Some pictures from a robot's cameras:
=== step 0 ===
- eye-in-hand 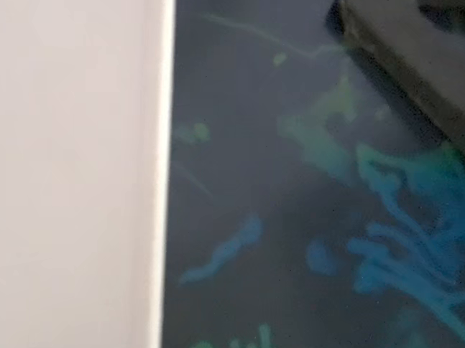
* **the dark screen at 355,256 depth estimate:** 13 cm
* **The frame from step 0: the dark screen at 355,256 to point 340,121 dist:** 3 cm
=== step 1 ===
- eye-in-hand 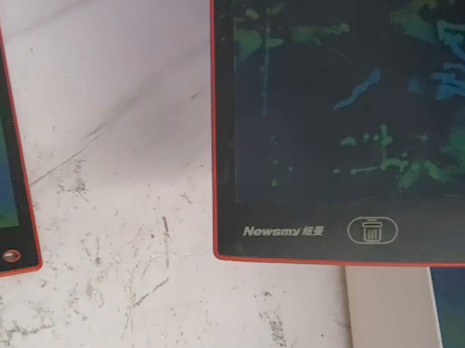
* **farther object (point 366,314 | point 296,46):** point 366,314
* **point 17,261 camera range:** 28 cm
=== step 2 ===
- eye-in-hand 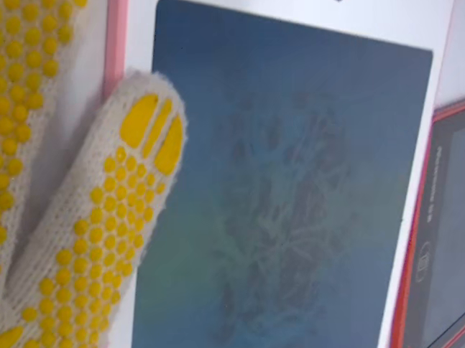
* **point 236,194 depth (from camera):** 15 cm
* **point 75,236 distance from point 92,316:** 2 cm
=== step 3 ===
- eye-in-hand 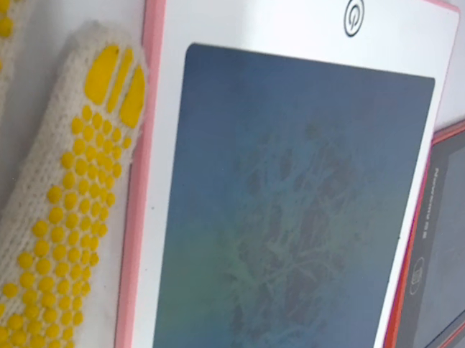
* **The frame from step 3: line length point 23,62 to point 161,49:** 4 cm
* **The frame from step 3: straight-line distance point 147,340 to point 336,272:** 11 cm
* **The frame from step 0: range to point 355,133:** 13 cm
